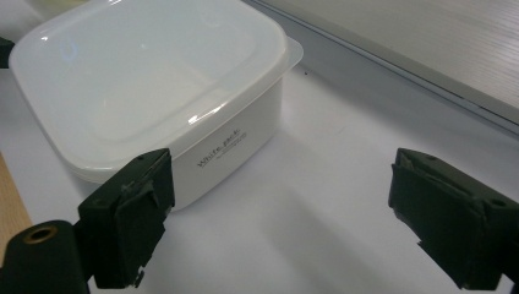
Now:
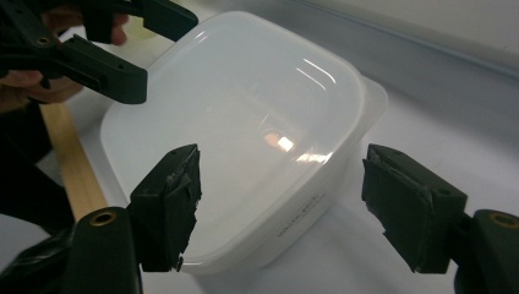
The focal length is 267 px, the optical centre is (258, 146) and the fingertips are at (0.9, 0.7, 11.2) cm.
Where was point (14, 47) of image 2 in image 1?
out of view
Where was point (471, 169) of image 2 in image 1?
[366, 135]
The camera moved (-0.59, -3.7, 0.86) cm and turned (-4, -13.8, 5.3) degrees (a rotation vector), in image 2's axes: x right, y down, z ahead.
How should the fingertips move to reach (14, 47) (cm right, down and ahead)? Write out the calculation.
Same point in image 1: out of view, so can't triangulate
Depth ≈ 13.5 cm
Right of the camera ≈ -12.5 cm
Down from the camera ≈ -5.1 cm
Offset = (right, down, depth) - fingertips = (-12.5, -5.1, 13.5) - (0.9, 0.7, 11.2) = (-13.4, -5.8, 2.3) cm
Is that point where the fingertips would close? no
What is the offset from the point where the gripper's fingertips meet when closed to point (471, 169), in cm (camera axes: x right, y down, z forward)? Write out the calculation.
Same point in image 1: (366, 135)
Lens distortion: small
Without the rotation = (366, 135) rotated by (4, 13.8, -5.3) degrees = (449, 98)
Disparity in y = 98 - 169 = -71 px
Pixels from centre = 98 - 146 = -48 px
Depth = (focal length · move down - pixels from centre · move ahead) / disparity = (267 · (-3.7) - (-48) · 0.86) / (-71) = (-987.9 - (-41.28)) / (-71) = -946.62 / (-71) = 13.3 cm
Right of the camera = (x - centre x) · depth / focal length = (471 - 258) · 13.3 / 267 = 10.6 cm
Down from the camera = (y - centre y) · depth / focal length = (169 - 146) · 13.3 / 267 = 1.1 cm
Offset = (right, down, depth) - fingertips = (10.6, 1.1, 13.3) - (0.9, 0.7, 11.2) = (9.7, 0.4, 2.1) cm
Is that point where the fingertips would close? no
